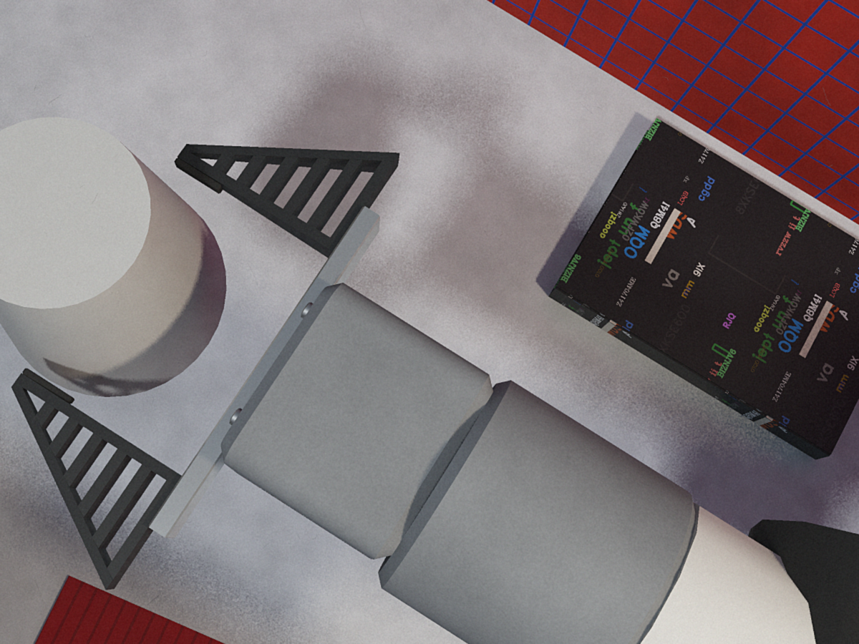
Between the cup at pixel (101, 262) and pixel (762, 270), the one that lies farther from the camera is pixel (762, 270).
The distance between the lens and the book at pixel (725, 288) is sixty-six centimetres.
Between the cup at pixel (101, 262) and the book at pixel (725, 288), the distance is forty-five centimetres.
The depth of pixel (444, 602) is thirty centimetres.
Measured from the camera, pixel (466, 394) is thirty-one centimetres away.
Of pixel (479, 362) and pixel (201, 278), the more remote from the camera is pixel (479, 362).
